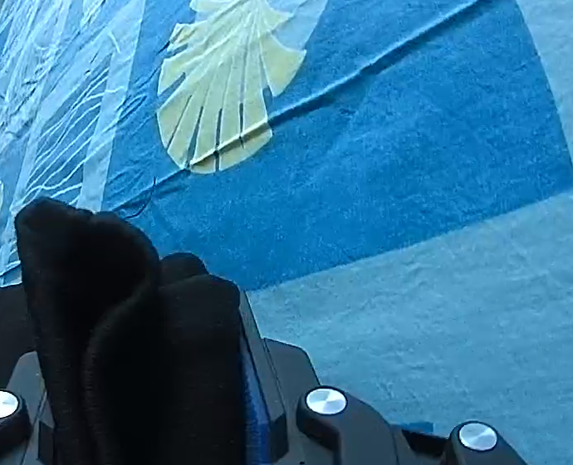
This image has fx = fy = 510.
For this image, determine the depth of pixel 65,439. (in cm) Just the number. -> 8.2
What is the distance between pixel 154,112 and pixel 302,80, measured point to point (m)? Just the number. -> 0.121
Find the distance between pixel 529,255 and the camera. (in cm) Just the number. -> 11.9
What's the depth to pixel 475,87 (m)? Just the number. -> 0.142
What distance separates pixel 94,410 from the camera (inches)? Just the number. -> 3.5
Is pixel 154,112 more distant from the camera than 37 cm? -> no
